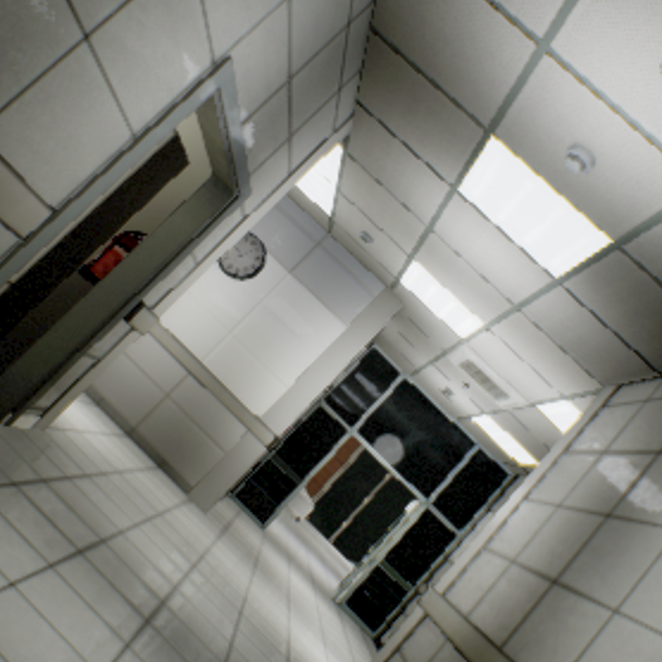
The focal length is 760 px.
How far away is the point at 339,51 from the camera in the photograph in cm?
453

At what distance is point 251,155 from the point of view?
15.4 feet

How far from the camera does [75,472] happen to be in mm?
5321

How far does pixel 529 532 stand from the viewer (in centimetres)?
530

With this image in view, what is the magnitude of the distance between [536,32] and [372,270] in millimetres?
5489

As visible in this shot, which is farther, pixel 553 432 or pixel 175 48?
pixel 553 432

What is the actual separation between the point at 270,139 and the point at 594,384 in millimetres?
3554

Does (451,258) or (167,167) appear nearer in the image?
(167,167)

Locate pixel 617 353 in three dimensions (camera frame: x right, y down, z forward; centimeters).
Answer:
(212, 15, 564)

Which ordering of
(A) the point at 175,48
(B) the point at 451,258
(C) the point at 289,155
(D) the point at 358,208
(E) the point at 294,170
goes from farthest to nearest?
(D) the point at 358,208 → (B) the point at 451,258 → (E) the point at 294,170 → (C) the point at 289,155 → (A) the point at 175,48

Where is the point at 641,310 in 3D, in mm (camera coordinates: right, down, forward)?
(1985, -141, 4860)

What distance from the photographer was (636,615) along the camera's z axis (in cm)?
336

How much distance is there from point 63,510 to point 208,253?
6.83 ft

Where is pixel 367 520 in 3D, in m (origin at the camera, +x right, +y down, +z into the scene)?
(1.19, 6.03, 24.88)

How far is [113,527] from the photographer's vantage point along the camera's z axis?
16.3ft

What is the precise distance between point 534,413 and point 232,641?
468cm

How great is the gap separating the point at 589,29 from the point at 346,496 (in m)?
22.7

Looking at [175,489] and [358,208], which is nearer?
[358,208]

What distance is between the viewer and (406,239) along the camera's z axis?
7180 millimetres

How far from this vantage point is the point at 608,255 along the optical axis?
182 inches

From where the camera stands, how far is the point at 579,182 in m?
4.22

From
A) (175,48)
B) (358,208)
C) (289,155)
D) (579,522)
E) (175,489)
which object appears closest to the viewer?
(175,48)

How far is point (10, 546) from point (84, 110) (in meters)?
1.89
